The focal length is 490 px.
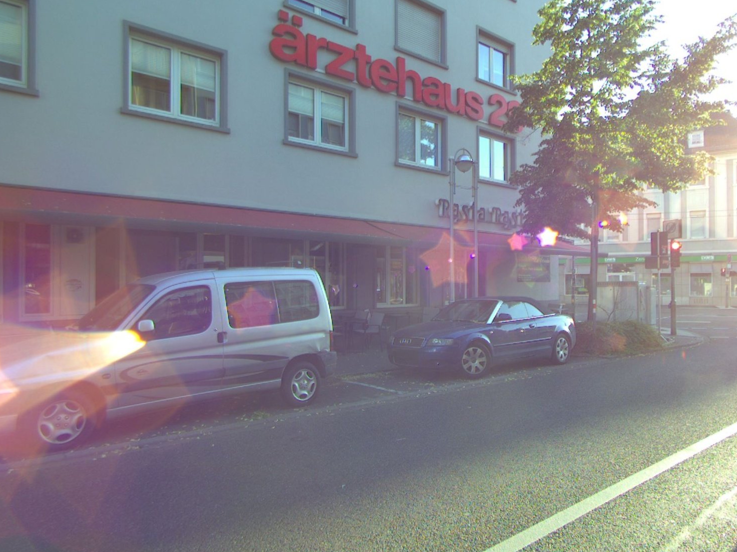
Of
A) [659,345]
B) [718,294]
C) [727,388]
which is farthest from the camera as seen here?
[718,294]

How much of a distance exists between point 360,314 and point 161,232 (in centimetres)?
477

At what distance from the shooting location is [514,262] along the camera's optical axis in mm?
16793

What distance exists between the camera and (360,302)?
12625mm

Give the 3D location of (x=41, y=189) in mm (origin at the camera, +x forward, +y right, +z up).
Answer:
(8263, -5424, 1385)

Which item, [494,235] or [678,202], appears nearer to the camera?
[494,235]

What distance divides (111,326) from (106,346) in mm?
194

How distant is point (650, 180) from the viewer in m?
11.9

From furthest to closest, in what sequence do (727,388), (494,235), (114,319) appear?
(494,235), (727,388), (114,319)

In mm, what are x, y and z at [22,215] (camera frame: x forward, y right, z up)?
(6750, -4687, 791)

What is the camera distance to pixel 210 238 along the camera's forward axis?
50.5 ft

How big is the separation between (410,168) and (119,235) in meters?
7.66

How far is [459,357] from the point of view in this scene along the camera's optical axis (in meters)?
8.36

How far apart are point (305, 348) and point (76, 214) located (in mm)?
3871

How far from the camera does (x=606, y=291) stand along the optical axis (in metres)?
14.4

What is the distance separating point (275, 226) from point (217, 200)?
2.09 m

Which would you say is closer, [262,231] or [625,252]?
[262,231]

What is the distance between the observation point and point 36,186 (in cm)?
832

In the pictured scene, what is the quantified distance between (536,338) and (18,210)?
863 centimetres

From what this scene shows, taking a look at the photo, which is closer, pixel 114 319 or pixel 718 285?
pixel 114 319

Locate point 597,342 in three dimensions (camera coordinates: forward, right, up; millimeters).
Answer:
(11153, 5240, -1452)

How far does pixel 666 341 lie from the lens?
42.0 feet

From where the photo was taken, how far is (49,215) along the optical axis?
6.99 m
